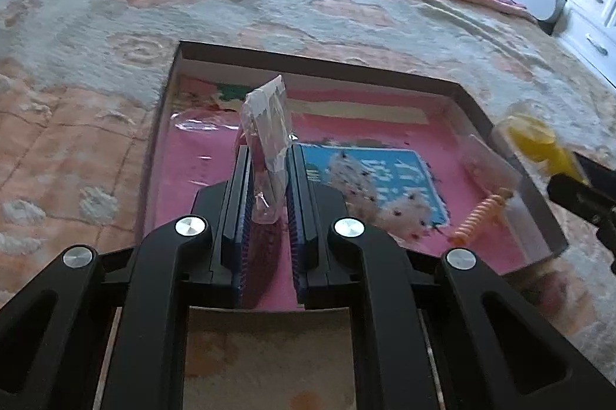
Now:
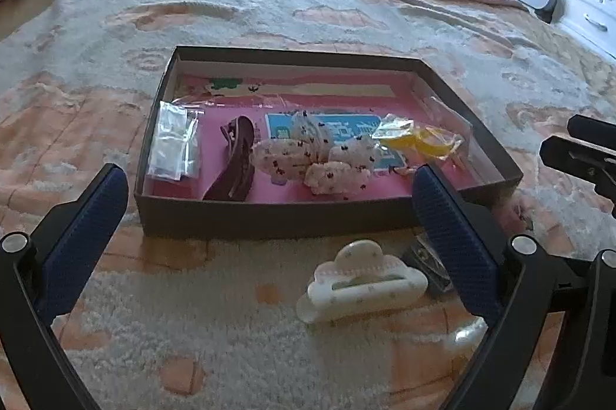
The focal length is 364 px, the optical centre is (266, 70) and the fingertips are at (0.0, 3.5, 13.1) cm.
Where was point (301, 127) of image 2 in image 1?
[340, 175]
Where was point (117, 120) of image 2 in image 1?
[98, 139]
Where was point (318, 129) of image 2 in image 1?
[361, 179]
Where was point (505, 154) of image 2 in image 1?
[552, 218]
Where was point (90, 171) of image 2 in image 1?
[63, 221]
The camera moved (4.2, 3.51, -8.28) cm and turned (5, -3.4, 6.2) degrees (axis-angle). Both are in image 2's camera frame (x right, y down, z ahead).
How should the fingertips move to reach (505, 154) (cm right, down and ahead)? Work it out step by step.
Same point in image 1: (552, 218)
Lens distortion: too large to triangulate
Depth ≈ 26.9 cm
Right of the camera ≈ 21.4 cm
Down from the camera ≈ 7.5 cm
From the fingertips = (right, down, depth) − fingertips = (21.4, 7.5, 26.9) − (0.0, 3.5, 13.1) = (21.4, 4.0, 13.8) cm
If I closed now, would that point be between the fingertips? no
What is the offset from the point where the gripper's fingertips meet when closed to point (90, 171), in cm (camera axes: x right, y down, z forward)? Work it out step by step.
Same point in image 1: (63, 221)
Lens distortion: too large to triangulate
Depth ≈ 25.7 cm
Right of the camera ≈ -14.0 cm
Down from the camera ≈ 8.0 cm
From the fingertips = (right, down, depth) − fingertips = (-14.0, 8.0, 25.7) − (0.0, 3.5, 13.1) = (-14.0, 4.5, 12.6) cm
If I closed now, would that point be between the fingertips? no
